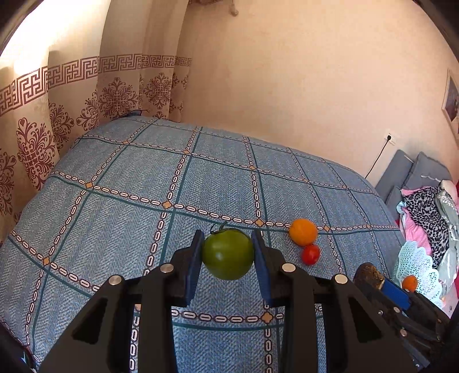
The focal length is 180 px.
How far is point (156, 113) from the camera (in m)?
0.620
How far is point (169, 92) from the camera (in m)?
0.587
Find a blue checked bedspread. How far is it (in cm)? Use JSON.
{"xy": [128, 197], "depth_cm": 21.0}
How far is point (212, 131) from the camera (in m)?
0.437
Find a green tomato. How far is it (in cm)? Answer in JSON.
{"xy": [228, 249], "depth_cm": 10.2}
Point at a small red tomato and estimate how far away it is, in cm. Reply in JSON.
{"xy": [311, 253], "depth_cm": 19.6}
